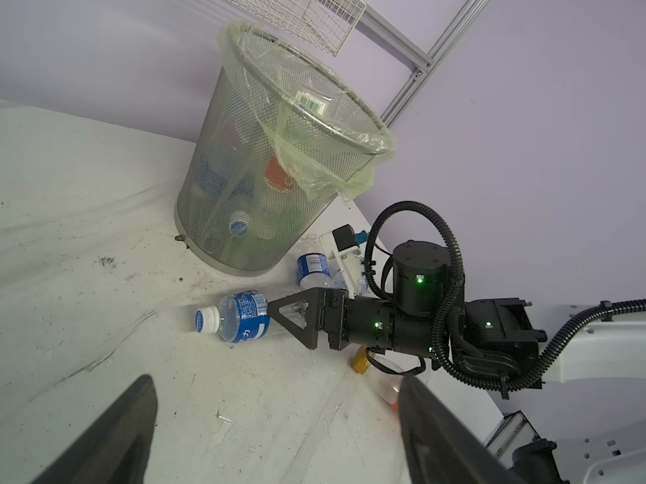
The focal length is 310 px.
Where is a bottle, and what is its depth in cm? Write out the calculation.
Location: (238, 318)
Edge pixels: (195, 326), (266, 311)
Apparent size = √((266 - 195)² + (326 - 311)²) = 73 px
True size ≈ 9.4 cm
Distance from the camera = focal length · true size / apparent size = 310 · 9.4 / 73 = 39.9 cm
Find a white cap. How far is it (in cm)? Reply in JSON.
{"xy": [207, 314], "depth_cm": 40.1}
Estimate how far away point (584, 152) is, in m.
0.617
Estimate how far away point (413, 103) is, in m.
0.900
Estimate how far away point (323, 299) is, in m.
0.374
